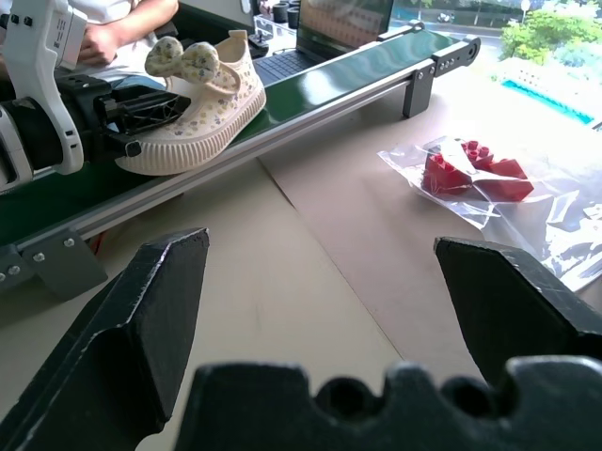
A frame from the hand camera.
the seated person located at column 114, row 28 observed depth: 82.2 centimeters
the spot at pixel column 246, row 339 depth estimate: 27.0 centimeters
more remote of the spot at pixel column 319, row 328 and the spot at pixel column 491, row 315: the spot at pixel column 319, row 328
